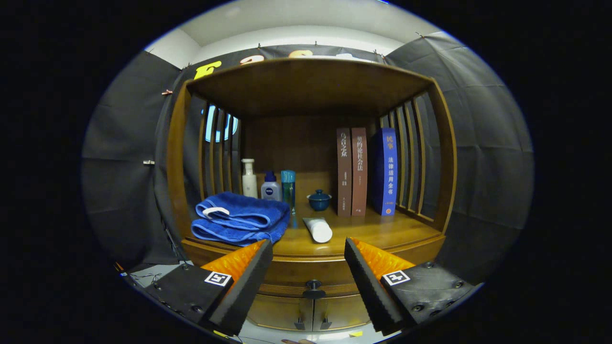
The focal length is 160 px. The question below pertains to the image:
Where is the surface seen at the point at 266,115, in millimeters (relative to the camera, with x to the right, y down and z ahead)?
(-158, -262, 510)

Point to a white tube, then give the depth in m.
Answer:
(317, 229), 0.267 m

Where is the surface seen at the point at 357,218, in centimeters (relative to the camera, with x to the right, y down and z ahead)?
(12.6, 12.0, 38.3)

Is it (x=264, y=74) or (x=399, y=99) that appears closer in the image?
(x=264, y=74)

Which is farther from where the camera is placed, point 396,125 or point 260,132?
point 260,132

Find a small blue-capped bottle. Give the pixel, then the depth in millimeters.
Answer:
(270, 187), 458 millimeters

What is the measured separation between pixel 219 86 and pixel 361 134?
0.383 m

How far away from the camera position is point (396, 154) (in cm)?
36.5

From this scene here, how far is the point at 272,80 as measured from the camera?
270 mm

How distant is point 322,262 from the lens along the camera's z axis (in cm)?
20.9

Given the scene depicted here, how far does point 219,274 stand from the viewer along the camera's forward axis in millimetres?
62

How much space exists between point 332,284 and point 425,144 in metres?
0.947

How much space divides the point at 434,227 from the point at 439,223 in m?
0.019

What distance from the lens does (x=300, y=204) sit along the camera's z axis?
0.536 meters

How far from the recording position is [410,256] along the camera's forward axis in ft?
0.670

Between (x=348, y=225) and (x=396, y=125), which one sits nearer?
(x=348, y=225)

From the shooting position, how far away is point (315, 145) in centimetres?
55.4

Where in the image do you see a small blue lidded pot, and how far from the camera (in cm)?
[319,199], 43.7 cm

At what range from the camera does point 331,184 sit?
56.4 centimetres

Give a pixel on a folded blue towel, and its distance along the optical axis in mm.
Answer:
(241,217), 266 mm

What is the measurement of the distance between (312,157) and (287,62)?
39.1 centimetres

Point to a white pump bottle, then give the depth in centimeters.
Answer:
(248, 177), 43.6 centimeters
